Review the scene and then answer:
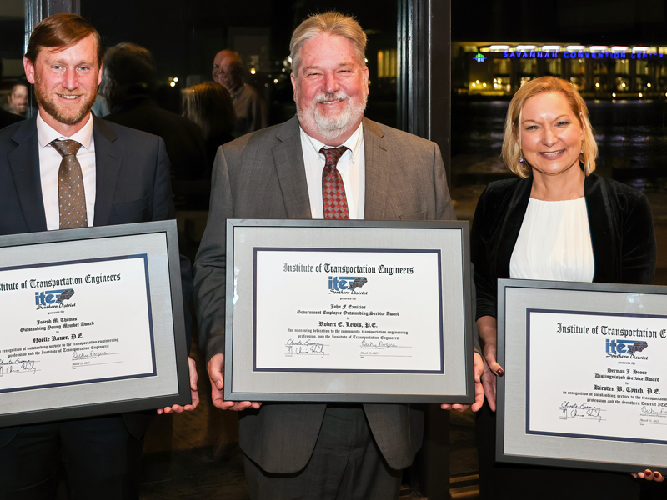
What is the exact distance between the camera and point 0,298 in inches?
69.1

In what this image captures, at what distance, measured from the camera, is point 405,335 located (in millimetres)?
1803

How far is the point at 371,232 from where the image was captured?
1798 mm

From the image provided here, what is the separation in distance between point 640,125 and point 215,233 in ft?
8.00

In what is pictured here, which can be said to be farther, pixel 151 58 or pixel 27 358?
pixel 151 58

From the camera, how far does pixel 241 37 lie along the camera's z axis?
2888 mm

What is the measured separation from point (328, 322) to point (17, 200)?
0.95 m

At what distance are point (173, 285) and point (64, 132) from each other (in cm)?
60

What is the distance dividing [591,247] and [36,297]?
1593 mm

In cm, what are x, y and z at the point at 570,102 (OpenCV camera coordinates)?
(73, -46, 211)

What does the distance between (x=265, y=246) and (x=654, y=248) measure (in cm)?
122

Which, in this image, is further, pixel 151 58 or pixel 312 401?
pixel 151 58

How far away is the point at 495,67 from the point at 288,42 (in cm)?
98

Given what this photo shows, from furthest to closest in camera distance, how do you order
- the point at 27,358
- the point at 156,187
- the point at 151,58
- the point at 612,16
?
the point at 612,16 → the point at 151,58 → the point at 156,187 → the point at 27,358

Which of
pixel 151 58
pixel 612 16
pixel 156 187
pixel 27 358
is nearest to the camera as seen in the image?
pixel 27 358

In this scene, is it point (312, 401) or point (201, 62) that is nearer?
point (312, 401)

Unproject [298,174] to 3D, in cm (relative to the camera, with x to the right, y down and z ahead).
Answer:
(-10, -22, 201)

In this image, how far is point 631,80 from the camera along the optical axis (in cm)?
341

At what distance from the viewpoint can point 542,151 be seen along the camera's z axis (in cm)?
210

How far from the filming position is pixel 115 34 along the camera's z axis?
2698 millimetres

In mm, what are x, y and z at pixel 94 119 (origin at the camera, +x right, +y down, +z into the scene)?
(-730, -399, 2072)

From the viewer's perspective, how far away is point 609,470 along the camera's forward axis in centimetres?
180

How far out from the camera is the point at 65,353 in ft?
5.82
